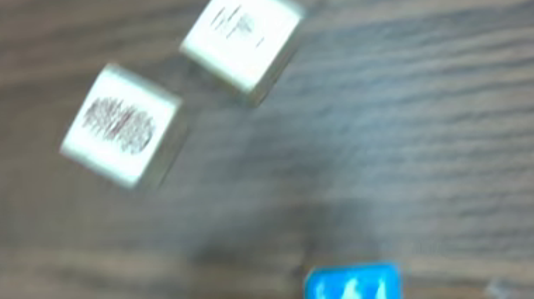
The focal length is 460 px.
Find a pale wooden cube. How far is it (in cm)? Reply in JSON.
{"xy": [125, 136], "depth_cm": 15.3}
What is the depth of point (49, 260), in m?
0.183
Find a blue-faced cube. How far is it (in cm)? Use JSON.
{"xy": [353, 294], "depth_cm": 14.6}
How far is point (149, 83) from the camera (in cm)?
18.4
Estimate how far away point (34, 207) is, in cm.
18.4
